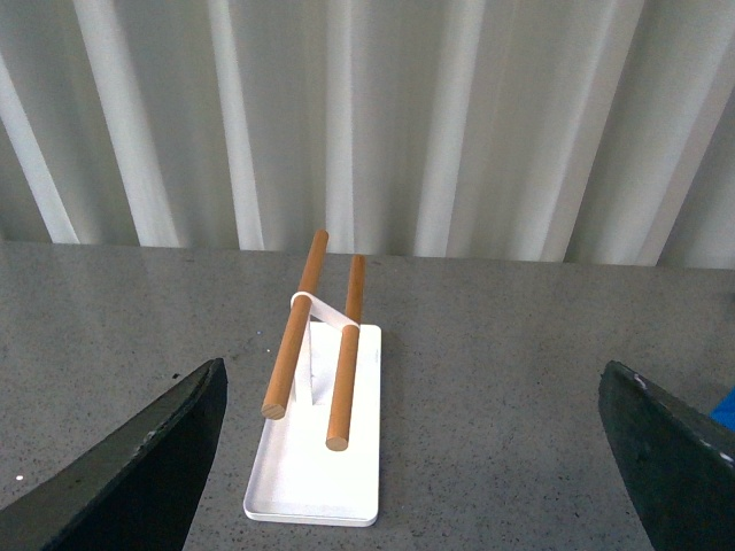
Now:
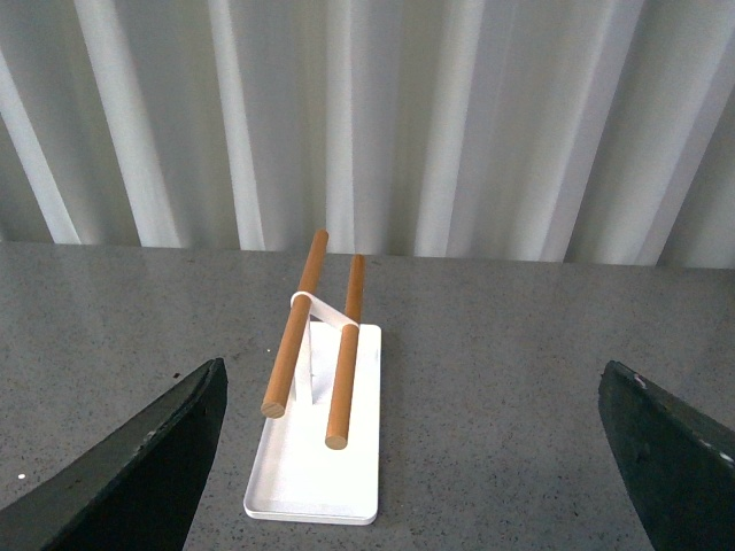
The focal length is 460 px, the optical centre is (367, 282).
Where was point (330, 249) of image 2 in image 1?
[329, 249]
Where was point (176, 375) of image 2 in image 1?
[175, 376]
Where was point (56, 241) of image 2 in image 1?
[54, 241]
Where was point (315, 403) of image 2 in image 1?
[315, 404]
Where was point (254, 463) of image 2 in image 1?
[254, 464]
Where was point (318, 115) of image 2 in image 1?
[318, 115]
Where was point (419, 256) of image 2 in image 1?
[419, 256]
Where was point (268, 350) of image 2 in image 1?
[267, 351]
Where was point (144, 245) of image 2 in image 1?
[142, 244]
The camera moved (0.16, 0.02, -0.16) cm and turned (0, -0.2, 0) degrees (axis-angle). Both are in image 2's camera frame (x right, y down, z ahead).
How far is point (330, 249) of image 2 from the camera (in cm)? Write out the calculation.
Same point in image 1: (329, 249)
Lens distortion: small
With the camera's turn undone = (329, 249) rotated by (0, 0.2, 0) degrees = (331, 249)
Disparity in x = 331 - 330 = 1 px, too small to triangulate
Depth by eye ≈ 74.1 cm
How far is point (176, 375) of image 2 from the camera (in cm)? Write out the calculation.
Same point in image 1: (175, 376)
Lens distortion: small
With the camera's turn undone = (175, 376) rotated by (0, 0.2, 0) degrees = (177, 376)
Disparity in x = 177 - 176 = 1 px, too small to triangulate
Depth by eye ≈ 47.8 cm
